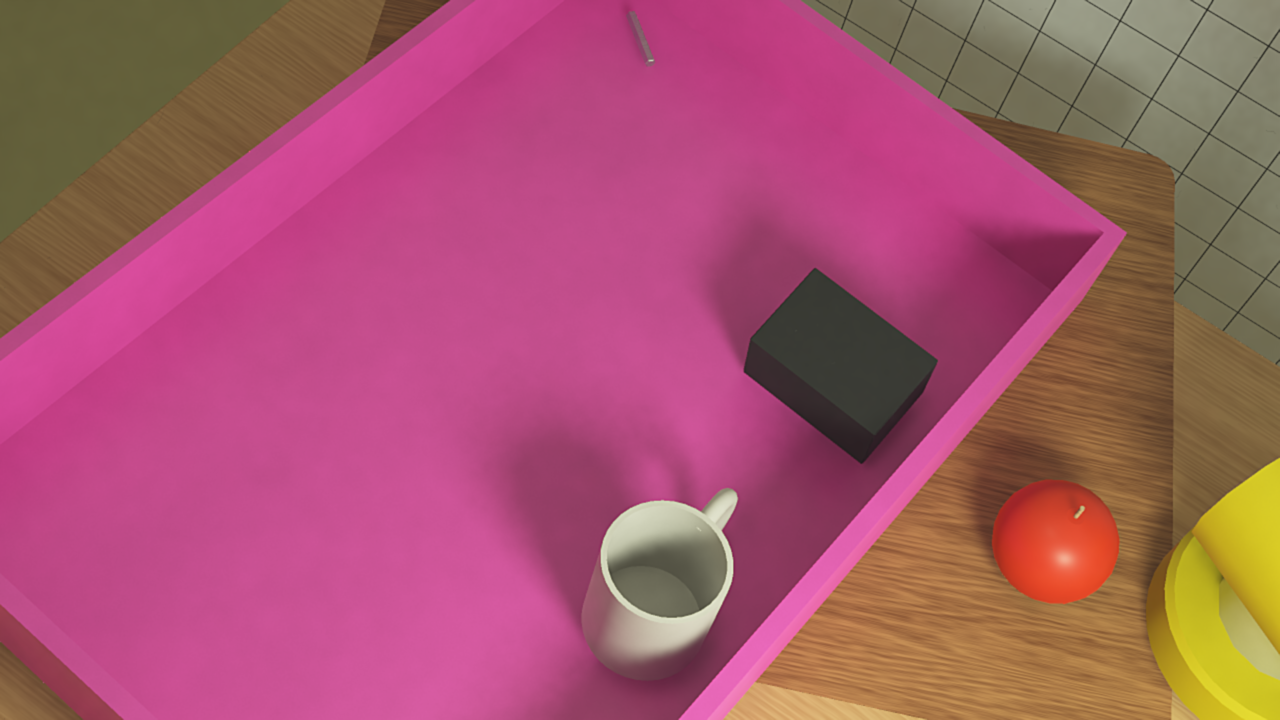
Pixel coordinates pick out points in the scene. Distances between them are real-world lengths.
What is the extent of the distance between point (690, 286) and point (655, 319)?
34 mm

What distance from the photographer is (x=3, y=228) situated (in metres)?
2.007

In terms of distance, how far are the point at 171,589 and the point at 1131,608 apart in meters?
0.536

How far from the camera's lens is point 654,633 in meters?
0.892

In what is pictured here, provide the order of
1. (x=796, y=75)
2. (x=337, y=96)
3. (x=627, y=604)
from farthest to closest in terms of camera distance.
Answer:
1. (x=796, y=75)
2. (x=337, y=96)
3. (x=627, y=604)

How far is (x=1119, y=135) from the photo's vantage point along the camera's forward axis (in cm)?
139.5

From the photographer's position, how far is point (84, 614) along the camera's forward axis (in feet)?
3.015

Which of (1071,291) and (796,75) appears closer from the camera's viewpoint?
(1071,291)

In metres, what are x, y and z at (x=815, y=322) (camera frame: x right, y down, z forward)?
(0.101, -0.022, 1.018)

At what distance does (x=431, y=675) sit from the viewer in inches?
36.64

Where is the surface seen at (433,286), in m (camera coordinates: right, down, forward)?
(-0.123, -0.044, 1.055)

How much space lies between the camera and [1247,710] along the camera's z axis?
958 mm

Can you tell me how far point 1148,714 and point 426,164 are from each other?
21.10 inches

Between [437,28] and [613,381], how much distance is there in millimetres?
238

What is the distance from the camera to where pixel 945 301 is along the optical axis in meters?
1.108

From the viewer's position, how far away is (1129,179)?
1.187 meters
